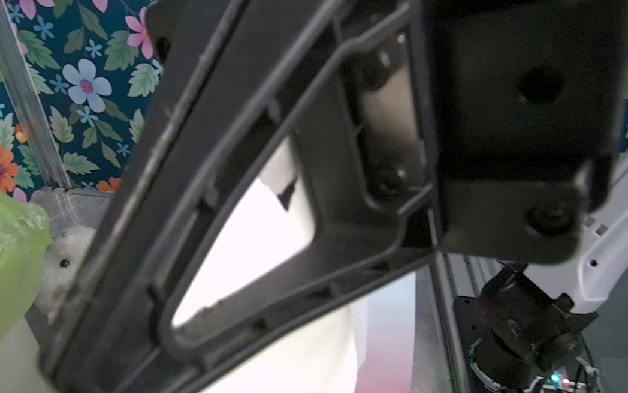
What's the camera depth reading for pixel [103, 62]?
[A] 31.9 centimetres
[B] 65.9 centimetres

[B] 65.9 centimetres

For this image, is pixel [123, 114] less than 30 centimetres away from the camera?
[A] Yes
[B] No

[B] No

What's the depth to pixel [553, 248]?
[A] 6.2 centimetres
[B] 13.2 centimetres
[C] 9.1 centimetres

[C] 9.1 centimetres

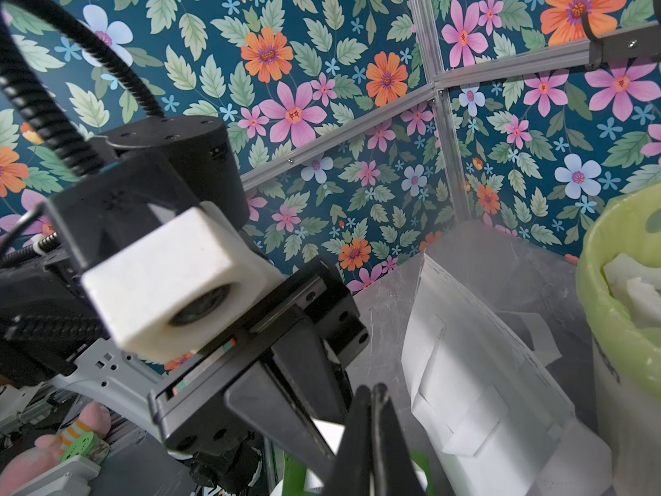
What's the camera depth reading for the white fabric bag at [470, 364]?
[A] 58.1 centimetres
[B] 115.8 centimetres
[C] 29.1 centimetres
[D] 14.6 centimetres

[C] 29.1 centimetres

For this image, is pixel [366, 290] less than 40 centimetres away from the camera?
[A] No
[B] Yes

[A] No

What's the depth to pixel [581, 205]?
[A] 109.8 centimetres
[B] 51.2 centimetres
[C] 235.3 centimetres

[B] 51.2 centimetres

